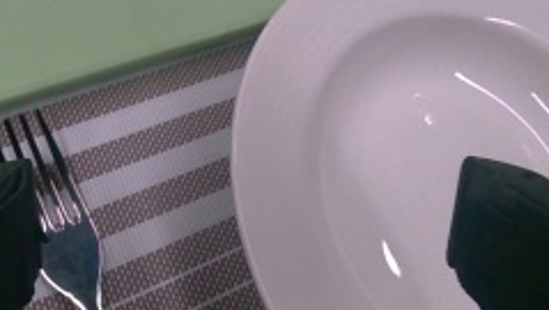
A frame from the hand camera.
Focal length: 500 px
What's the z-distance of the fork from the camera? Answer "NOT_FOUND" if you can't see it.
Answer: 16.5cm
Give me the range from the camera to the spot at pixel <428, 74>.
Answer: 23.5cm
